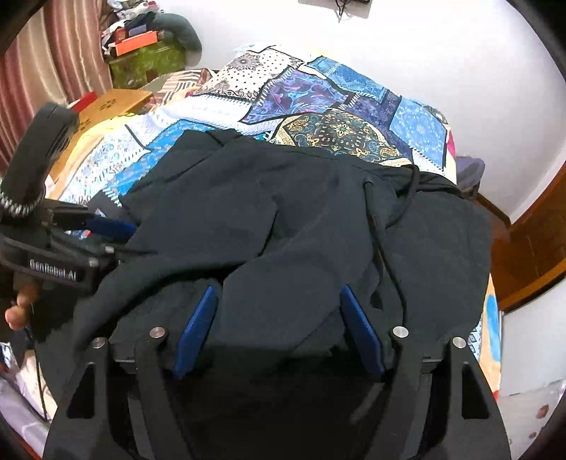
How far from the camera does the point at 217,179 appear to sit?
21.9 cm

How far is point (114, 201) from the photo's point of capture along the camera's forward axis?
288 millimetres

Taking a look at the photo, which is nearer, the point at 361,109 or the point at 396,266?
the point at 396,266

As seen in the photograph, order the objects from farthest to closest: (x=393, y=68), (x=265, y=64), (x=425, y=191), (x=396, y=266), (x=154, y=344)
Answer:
(x=393, y=68)
(x=265, y=64)
(x=425, y=191)
(x=396, y=266)
(x=154, y=344)

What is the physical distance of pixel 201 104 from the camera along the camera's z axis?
471 mm

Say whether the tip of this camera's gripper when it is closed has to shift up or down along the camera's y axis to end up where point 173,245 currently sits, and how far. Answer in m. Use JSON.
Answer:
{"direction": "up", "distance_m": 0.027}

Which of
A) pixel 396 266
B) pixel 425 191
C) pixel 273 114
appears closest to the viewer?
pixel 396 266

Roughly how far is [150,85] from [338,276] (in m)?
1.216

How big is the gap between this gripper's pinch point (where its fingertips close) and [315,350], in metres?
0.041

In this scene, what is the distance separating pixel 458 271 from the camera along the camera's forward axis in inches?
6.03

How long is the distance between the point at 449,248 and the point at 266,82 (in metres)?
0.517

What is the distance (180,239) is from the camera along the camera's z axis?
179 millimetres

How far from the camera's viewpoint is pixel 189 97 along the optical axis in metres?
0.500

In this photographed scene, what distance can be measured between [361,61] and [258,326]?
145.9 centimetres

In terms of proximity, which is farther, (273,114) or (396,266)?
(273,114)

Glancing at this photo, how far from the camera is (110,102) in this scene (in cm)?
53.8

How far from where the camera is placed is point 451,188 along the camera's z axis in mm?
210

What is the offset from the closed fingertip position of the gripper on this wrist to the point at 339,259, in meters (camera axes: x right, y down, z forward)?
(0.040, -0.020, 0.007)

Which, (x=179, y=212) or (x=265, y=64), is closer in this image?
(x=179, y=212)

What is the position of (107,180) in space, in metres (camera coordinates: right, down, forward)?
(-0.317, -0.100, 0.312)

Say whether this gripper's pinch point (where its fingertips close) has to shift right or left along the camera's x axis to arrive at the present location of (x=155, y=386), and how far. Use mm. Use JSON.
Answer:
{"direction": "left", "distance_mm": 37}

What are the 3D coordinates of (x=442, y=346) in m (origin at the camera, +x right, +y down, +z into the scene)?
(0.068, 0.046, 0.060)

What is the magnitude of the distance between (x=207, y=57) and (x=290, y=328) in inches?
71.70

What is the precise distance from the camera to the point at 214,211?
199 mm

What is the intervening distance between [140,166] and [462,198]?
20.50 inches

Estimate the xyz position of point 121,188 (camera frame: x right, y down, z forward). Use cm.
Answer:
(-26.4, -7.7, 30.1)

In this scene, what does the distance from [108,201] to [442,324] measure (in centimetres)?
46.7
